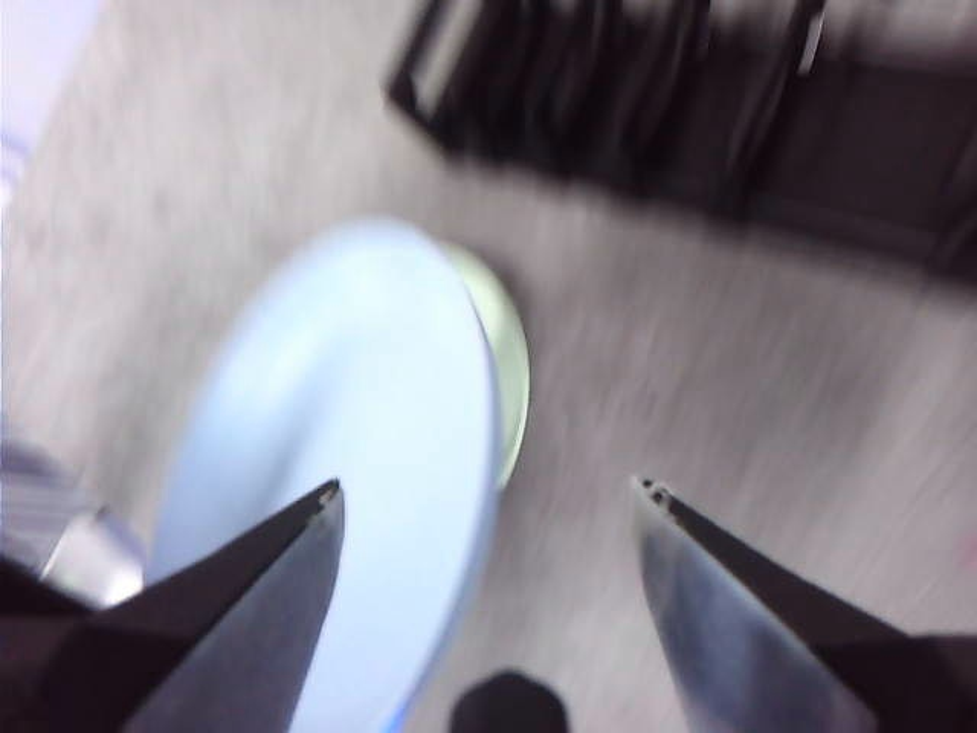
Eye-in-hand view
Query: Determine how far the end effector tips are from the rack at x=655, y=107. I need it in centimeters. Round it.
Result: 33 centimeters
